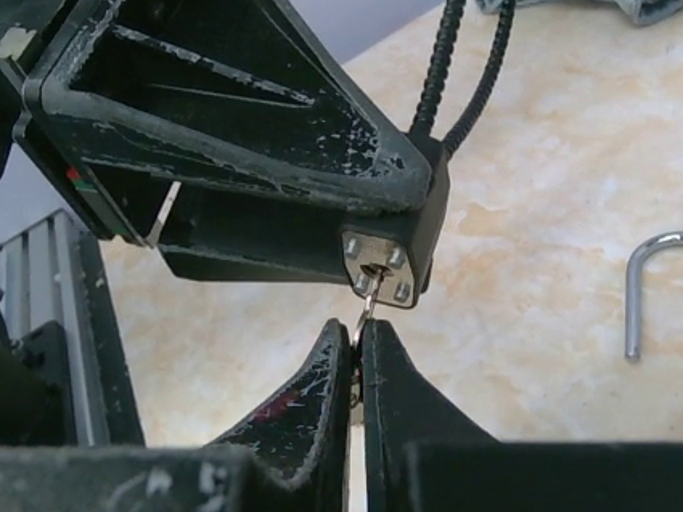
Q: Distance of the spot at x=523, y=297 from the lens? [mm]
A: 333 millimetres
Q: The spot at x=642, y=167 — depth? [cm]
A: 36.4 centimetres
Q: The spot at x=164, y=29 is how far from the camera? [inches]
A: 6.3 inches
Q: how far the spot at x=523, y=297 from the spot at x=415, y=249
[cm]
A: 21.1 centimetres
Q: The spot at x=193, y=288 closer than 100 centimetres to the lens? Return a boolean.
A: True
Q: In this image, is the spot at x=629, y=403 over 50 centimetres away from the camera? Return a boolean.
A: False
